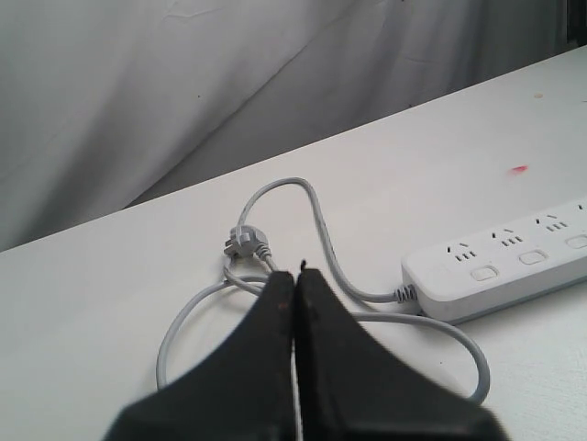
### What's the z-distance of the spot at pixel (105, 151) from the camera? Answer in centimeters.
86.3 cm.

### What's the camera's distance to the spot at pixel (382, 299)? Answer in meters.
0.375 m.

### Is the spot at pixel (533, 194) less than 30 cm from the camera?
No.

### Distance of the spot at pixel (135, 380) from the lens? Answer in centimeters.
37.5 cm.

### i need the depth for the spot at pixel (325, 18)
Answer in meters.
0.955 m.

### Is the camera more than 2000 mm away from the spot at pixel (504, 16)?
No.

